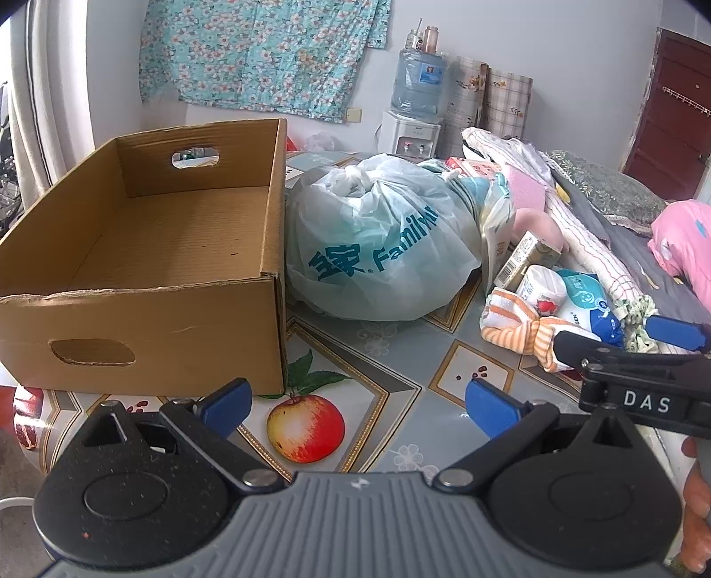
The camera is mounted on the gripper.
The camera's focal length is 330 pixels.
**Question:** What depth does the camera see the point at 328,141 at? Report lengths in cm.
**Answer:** 174.2

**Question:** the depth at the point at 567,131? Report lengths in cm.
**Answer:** 171.0

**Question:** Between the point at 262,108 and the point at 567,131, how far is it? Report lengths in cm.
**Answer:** 193.7

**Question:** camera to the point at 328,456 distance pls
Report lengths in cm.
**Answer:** 21.8

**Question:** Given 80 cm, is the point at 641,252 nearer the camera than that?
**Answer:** Yes

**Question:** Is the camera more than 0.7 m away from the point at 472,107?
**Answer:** Yes

